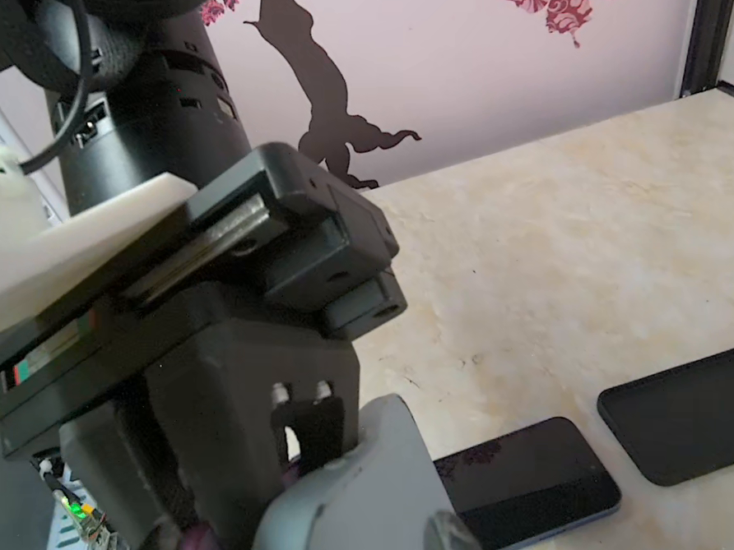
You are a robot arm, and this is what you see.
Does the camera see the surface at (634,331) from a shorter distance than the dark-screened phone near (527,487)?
no
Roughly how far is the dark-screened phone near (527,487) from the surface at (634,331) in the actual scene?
17.8cm
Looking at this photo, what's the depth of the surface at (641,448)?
42.9cm
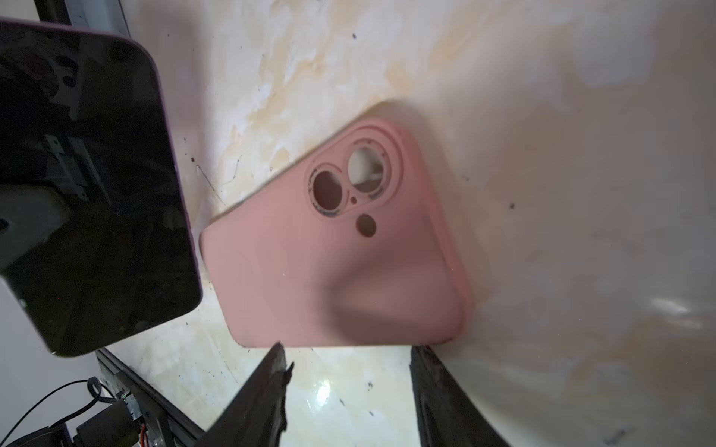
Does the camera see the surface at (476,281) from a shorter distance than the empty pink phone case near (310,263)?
yes
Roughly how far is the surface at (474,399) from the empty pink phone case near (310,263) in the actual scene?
7.7cm
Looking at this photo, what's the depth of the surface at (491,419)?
8.7cm
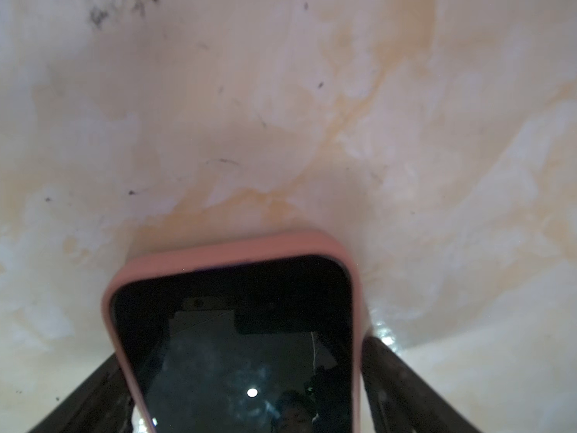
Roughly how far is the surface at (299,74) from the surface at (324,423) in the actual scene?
10.7cm
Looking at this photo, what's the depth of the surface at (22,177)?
6.2cm
